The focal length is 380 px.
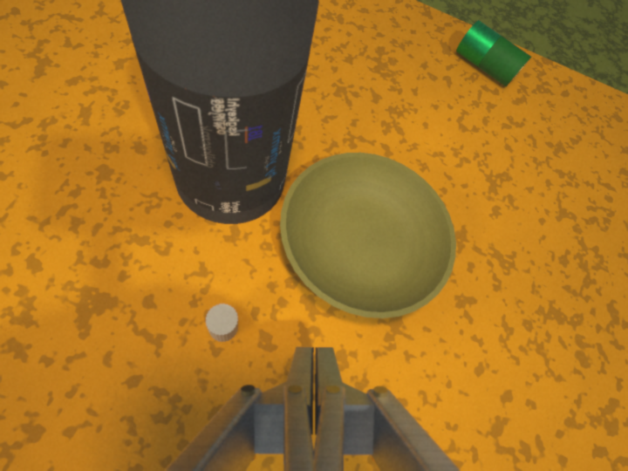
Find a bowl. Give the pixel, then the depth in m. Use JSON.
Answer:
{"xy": [368, 235], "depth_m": 0.228}

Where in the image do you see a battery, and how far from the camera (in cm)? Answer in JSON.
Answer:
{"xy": [493, 53], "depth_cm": 29.2}

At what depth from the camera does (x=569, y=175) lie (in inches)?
11.09

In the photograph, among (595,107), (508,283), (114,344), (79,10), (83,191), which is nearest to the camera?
(114,344)

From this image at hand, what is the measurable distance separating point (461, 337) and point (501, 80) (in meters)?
0.207

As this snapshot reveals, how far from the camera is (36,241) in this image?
19.8 centimetres

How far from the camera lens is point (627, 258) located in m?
0.260

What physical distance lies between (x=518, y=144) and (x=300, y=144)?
0.165 m

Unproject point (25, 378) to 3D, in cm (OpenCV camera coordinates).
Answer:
(-13.0, 6.5, 17.3)

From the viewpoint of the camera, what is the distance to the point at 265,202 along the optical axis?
0.698 feet

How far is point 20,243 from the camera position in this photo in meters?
0.196

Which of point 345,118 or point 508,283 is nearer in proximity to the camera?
point 508,283

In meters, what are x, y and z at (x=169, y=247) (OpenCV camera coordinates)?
(-0.078, 0.006, 0.209)

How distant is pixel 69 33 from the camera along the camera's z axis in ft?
0.842

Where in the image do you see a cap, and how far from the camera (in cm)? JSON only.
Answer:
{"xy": [222, 322], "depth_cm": 17.8}

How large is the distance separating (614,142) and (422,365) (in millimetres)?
251

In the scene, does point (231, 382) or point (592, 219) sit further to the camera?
point (592, 219)

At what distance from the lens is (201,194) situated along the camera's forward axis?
0.635ft

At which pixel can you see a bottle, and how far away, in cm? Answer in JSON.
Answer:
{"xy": [225, 95], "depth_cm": 13.0}

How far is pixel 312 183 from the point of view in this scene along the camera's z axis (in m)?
0.224

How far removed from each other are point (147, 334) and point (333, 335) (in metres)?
0.094
